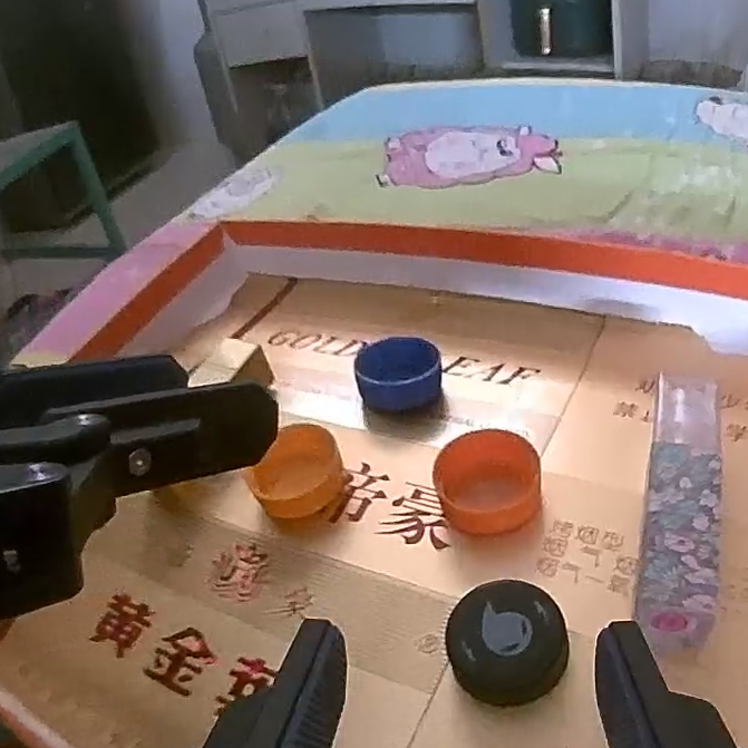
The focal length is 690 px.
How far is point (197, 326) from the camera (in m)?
0.296
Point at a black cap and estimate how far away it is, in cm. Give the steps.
Location: (503, 633)
Opposite edges: (495, 580), (518, 703)
Apparent span = √((518 - 495)² + (703 - 580)²) = 125 px
Real span ≈ 3.1 cm
Distance = focal length × real span / apparent span = 690 × 3.1 / 125 = 17.1 cm
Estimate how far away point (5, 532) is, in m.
0.074
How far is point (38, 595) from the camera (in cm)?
7.9
